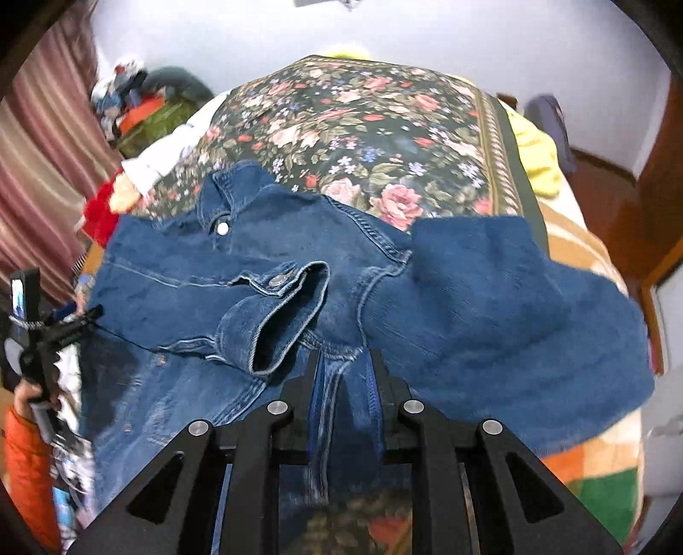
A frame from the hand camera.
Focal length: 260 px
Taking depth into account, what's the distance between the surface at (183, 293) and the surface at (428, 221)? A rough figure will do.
12 in
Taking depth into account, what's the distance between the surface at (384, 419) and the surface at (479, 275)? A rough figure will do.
4 in
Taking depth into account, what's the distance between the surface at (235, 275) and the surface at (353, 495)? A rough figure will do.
9 in
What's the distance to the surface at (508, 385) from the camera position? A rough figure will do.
4 in
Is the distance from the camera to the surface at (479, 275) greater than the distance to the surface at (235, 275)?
no
